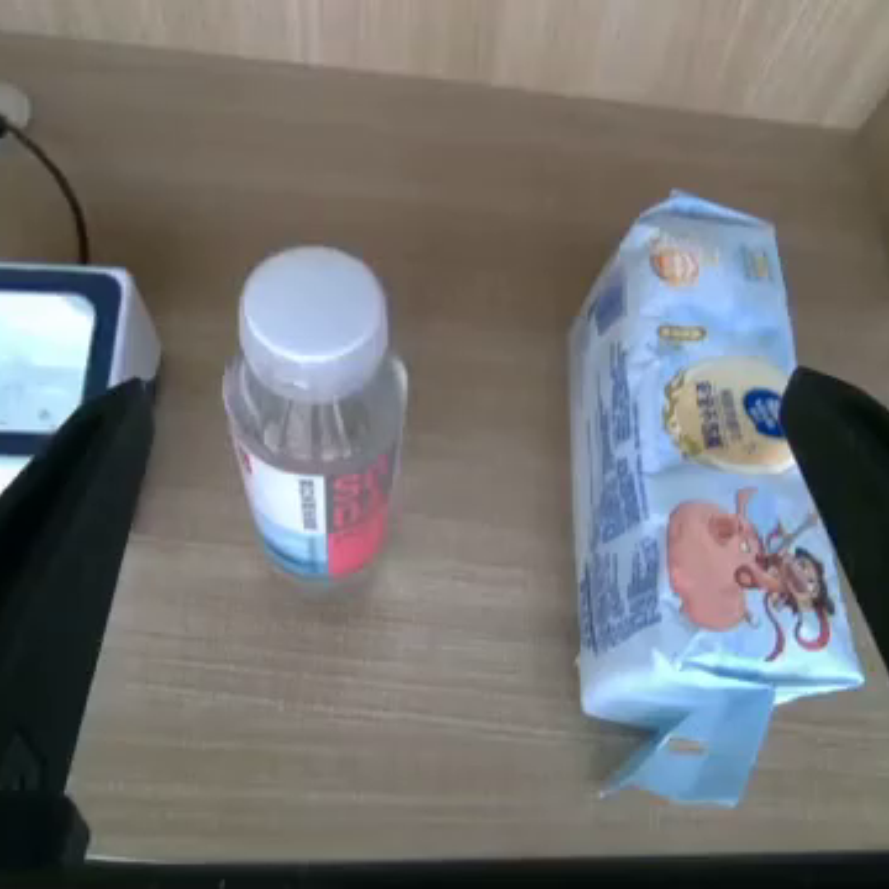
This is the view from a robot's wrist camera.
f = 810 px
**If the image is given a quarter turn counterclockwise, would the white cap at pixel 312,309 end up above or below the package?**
Below.

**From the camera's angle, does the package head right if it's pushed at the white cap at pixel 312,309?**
No.

